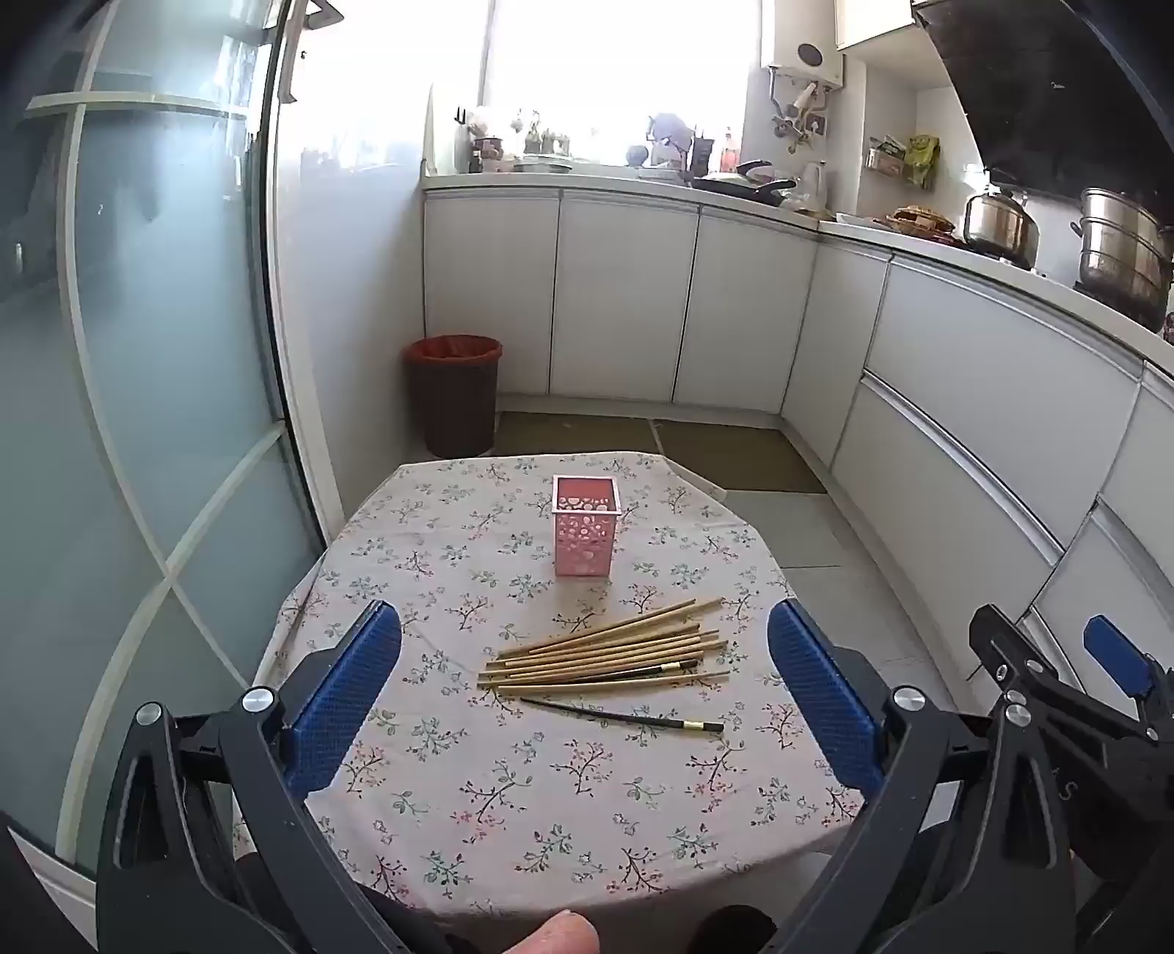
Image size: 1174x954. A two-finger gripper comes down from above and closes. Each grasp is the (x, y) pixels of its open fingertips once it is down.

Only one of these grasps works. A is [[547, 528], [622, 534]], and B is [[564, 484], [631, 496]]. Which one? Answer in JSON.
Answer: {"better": "A", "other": "slips"}

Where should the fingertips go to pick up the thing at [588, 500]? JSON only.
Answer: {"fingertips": [[546, 522], [621, 536]]}

